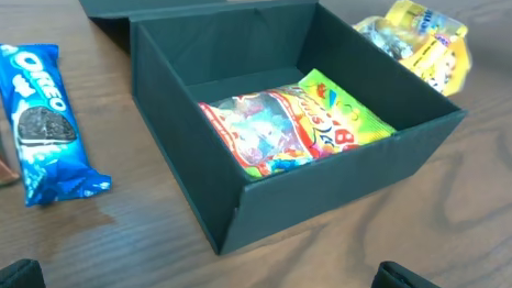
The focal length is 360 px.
The Oreo pack at (x=59, y=175) sits on which side of the fingers, left or right? Use a full sentence.
The Oreo pack at (x=59, y=175) is positioned to the gripper's left.
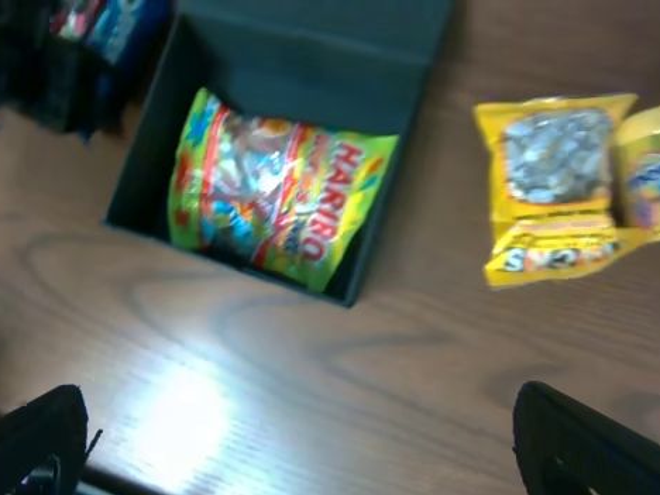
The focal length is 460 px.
The yellow snack packet at (x=546, y=134) sits on which side of the fingers, left or right? Use a full sentence.
The yellow snack packet at (x=546, y=134) is positioned to the gripper's right.
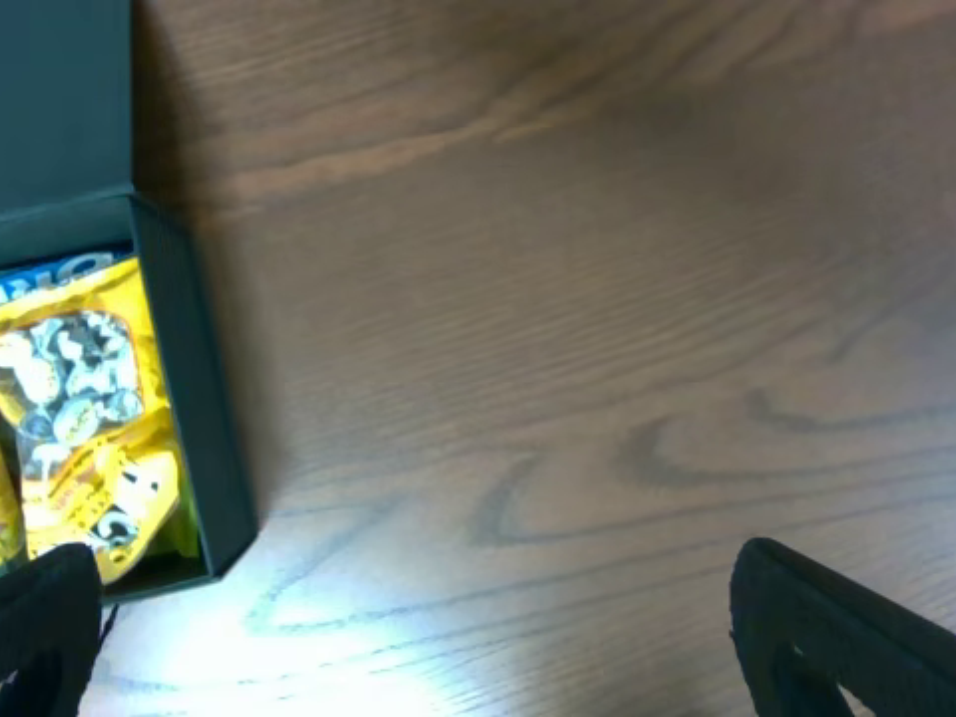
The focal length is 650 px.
The yellow snack packet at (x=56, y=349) sits on which side of the fingers, left or right? Use a full sentence.
The yellow snack packet is positioned to the gripper's left.
